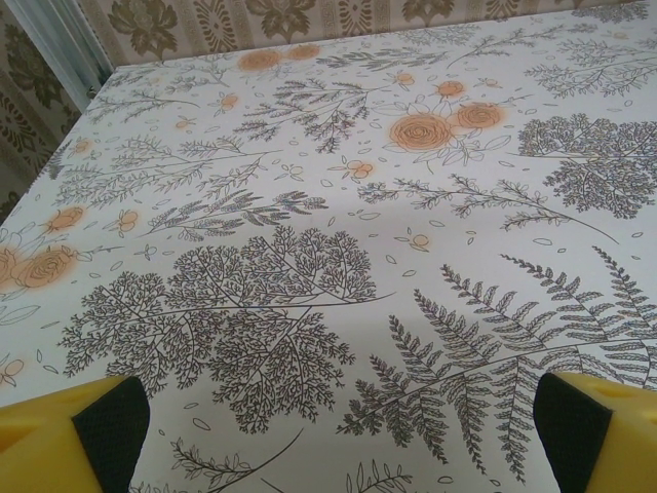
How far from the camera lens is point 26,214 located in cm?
26.2

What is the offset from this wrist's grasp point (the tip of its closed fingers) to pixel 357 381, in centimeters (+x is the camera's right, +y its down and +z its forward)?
(0.9, 2.1, 7.0)

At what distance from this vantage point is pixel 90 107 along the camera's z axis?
1.131ft

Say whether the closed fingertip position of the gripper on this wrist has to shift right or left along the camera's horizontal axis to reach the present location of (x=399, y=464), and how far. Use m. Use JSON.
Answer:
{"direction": "right", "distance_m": 0.023}

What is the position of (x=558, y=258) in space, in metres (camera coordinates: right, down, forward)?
(0.108, 0.005, 0.188)

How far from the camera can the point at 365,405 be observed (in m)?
0.157

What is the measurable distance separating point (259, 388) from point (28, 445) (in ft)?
0.361

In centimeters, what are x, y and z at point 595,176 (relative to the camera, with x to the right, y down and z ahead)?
(14.5, -3.9, 21.8)

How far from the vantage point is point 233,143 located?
0.282 meters

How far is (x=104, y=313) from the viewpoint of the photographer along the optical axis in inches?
7.95

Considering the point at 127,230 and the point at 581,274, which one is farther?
the point at 127,230

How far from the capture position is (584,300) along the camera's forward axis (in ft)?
0.569

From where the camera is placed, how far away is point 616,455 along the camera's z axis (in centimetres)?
6.7

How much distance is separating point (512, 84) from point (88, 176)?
308 millimetres

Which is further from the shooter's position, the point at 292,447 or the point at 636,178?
the point at 636,178

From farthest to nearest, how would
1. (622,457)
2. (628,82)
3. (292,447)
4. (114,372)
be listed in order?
(628,82) → (114,372) → (292,447) → (622,457)

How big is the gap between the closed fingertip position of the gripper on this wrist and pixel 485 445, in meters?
0.082

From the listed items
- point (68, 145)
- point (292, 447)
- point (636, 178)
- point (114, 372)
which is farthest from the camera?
point (68, 145)

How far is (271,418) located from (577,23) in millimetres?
383

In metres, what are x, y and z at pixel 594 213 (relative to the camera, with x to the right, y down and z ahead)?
(0.134, -0.017, 0.202)

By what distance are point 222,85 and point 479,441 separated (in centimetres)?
32.0

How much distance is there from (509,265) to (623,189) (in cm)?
8.3

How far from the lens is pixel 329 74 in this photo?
1.072ft

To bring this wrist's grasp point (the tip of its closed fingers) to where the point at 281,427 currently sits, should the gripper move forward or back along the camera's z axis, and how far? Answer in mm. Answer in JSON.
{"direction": "forward", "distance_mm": 62}

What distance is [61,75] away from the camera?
401 millimetres

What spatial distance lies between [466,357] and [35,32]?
18.34 inches

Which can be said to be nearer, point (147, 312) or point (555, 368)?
point (555, 368)
